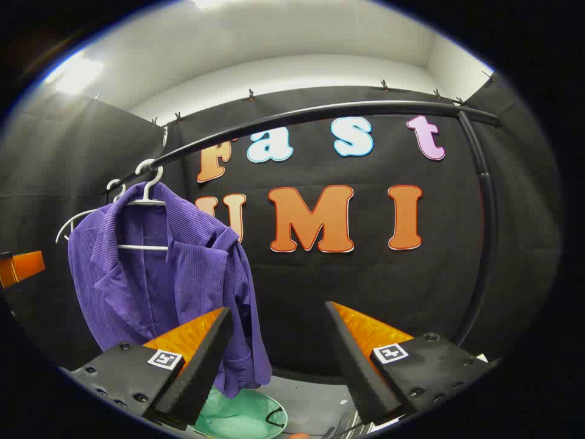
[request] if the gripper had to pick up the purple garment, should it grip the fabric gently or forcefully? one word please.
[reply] gently
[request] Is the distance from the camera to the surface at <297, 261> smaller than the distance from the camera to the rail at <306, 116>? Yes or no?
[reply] No
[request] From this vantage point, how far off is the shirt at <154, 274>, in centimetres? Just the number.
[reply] 33.5
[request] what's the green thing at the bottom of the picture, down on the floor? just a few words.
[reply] a mint-green basket or hamper
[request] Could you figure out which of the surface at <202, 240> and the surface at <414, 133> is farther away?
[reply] surface at <414, 133>
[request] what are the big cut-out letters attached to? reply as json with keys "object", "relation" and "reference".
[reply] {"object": "cut-out letters", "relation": "on", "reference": "black backdrop"}
